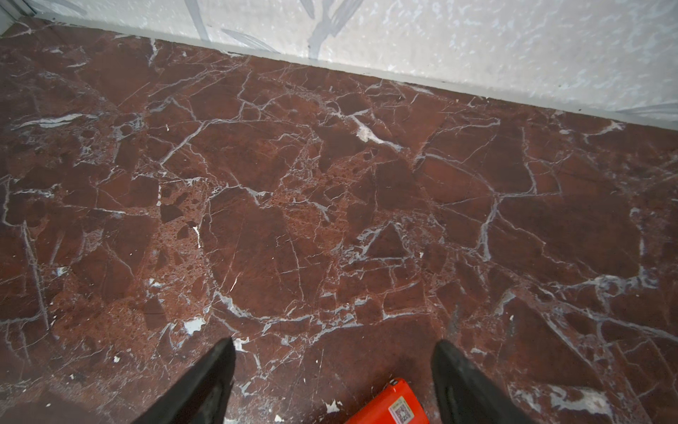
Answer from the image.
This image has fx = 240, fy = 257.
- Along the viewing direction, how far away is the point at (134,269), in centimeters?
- About 26.9 cm.
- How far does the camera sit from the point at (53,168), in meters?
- 0.321 m from the camera.
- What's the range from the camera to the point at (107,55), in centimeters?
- Maybe 39.8 cm.
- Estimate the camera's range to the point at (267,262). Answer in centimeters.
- I'd say 26.9 cm.
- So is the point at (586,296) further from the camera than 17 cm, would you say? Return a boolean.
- True
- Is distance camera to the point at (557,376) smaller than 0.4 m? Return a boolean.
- True
